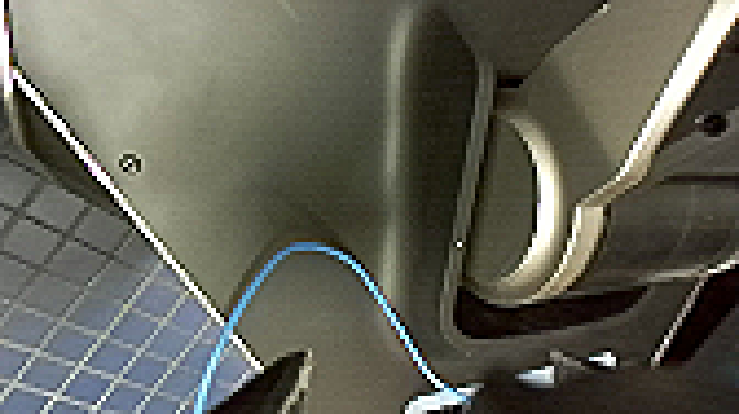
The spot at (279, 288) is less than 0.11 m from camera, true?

no

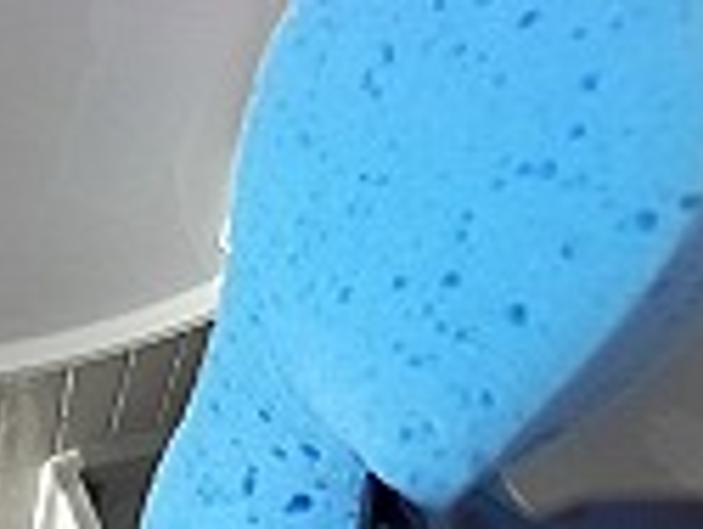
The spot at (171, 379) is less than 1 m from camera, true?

yes

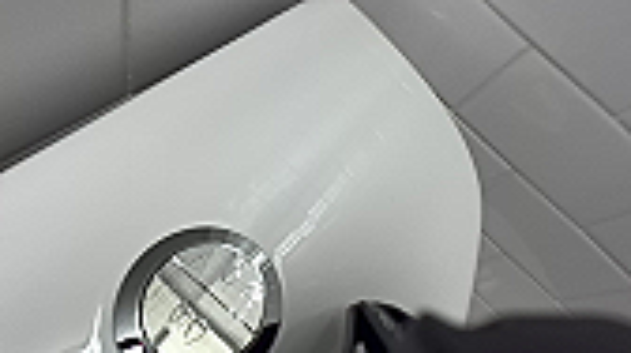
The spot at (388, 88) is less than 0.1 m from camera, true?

no

